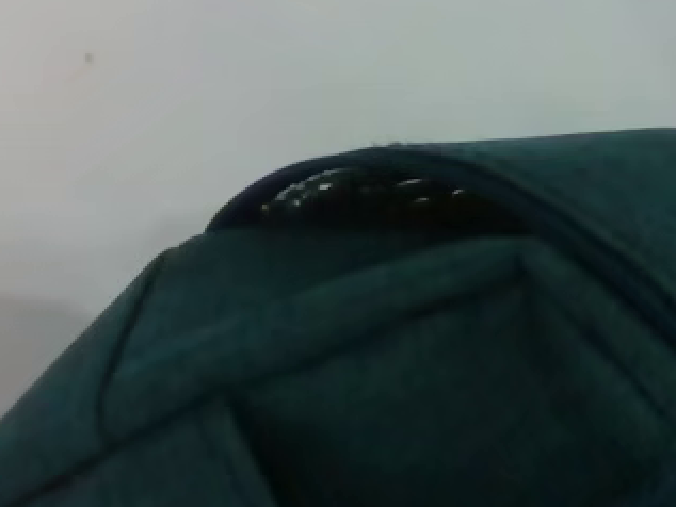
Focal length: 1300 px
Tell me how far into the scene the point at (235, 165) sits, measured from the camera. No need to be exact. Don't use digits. fifteen inches
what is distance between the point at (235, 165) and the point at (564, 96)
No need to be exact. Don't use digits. six inches
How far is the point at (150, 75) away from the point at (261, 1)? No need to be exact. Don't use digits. two inches
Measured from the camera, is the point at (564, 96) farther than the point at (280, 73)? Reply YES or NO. YES
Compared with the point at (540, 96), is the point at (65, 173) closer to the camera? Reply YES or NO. YES
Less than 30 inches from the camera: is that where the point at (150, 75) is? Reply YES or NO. YES
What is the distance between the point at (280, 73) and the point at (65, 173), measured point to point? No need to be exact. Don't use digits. three inches
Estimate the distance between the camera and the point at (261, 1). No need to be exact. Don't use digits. sixteen inches
